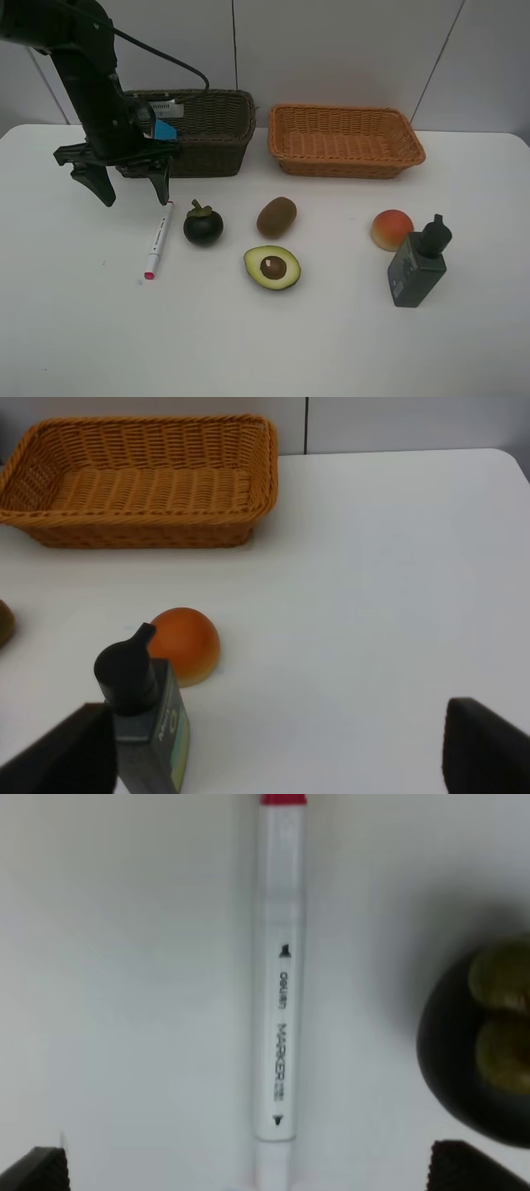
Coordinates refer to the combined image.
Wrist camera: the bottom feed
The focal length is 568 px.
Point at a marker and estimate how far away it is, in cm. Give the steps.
Pixel: (277, 1010)
Opposite edges: (254, 1003), (299, 1004)
Size in the image = √((299 - 254)² + (1004 - 1003)²) = 45 px
True size ≈ 1.4 cm
Distance from the camera = focal length · true size / size in the image = 568 · 1.4 / 45 = 17.7 cm
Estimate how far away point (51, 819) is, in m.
0.160
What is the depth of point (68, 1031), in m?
0.187
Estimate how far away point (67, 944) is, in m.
0.176
